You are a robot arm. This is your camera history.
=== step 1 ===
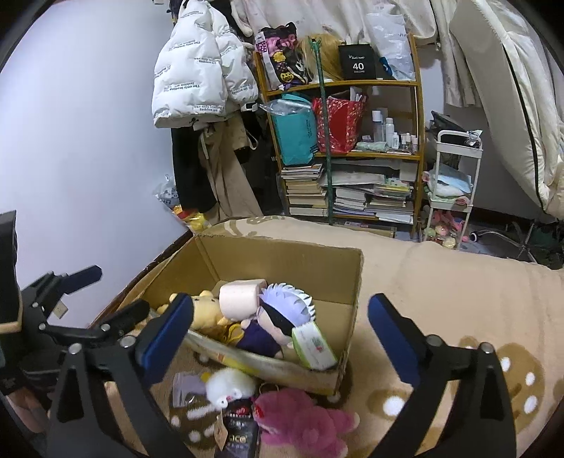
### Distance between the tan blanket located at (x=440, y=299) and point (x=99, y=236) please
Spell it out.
Fifty-two inches

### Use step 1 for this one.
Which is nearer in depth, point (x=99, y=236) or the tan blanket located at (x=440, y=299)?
The tan blanket located at (x=440, y=299)

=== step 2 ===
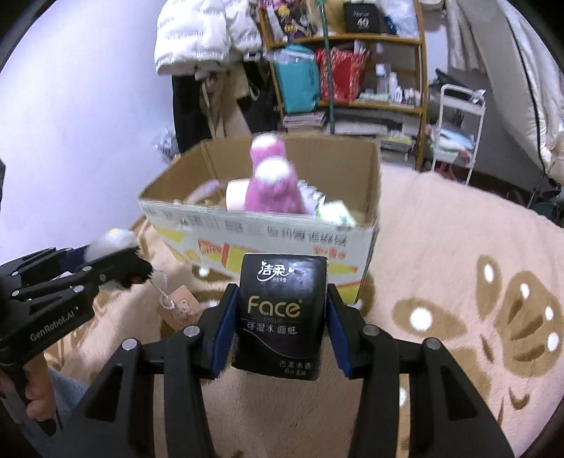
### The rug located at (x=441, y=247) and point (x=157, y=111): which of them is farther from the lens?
Point (x=157, y=111)

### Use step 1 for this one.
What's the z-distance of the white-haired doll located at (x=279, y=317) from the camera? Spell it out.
Ten inches

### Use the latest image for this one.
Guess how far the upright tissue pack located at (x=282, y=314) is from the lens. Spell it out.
Four inches

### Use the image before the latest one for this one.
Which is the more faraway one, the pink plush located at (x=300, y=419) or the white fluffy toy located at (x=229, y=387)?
The white fluffy toy

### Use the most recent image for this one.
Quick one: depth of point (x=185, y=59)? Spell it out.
Twenty inches

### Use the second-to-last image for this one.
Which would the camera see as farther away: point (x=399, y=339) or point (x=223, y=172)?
Point (x=223, y=172)

